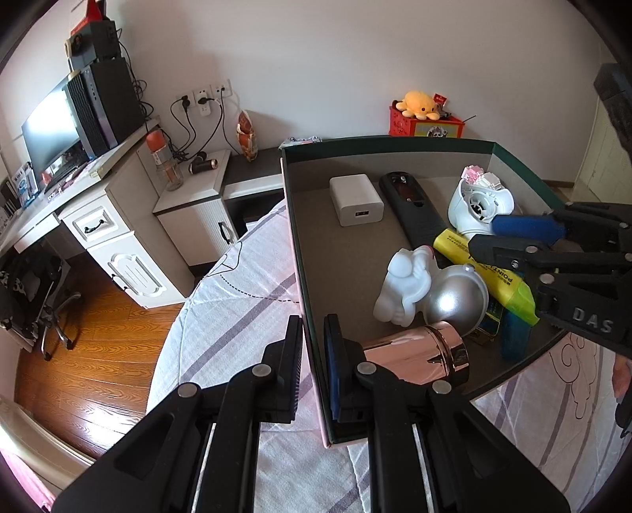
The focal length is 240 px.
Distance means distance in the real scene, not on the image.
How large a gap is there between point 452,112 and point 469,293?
4.761ft

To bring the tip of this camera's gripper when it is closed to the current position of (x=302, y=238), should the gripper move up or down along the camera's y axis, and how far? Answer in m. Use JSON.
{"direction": "up", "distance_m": 0.053}

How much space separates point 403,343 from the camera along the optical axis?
0.348ft

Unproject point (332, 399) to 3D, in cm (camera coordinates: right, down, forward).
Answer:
(0.7, 4.7, 7.2)

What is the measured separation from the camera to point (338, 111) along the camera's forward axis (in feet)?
3.314

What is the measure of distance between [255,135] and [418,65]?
2.964 ft

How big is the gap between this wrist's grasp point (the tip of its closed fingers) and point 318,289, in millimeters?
48

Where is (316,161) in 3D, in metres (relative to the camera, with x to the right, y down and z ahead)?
(0.006, -0.099, 0.232)

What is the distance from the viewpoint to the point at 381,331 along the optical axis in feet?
0.492

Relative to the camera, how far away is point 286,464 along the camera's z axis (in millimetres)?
103

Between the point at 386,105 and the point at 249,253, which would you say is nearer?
the point at 249,253

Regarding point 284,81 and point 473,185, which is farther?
point 284,81

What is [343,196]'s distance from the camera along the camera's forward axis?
21.3 cm

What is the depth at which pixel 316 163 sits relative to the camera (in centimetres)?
23.4

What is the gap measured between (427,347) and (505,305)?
86mm

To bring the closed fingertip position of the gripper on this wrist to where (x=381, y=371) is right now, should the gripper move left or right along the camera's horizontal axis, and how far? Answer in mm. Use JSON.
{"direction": "right", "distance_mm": 24}

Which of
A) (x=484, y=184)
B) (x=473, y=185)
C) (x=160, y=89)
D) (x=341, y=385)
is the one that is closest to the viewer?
(x=341, y=385)

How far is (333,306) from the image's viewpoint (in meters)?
0.165

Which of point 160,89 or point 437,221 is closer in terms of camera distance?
point 437,221

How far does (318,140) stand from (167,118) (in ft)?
2.430

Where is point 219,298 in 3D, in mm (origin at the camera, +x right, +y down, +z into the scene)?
(-73, 31, 184)

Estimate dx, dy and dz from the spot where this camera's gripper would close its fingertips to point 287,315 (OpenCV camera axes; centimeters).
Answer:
(-1.6, 0.5, 3.8)

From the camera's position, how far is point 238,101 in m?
0.898

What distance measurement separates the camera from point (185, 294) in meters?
1.030

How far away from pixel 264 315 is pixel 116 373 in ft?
4.043

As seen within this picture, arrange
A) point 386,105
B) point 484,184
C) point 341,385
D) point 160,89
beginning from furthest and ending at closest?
point 386,105, point 160,89, point 484,184, point 341,385

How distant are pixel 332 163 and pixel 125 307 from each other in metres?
1.389
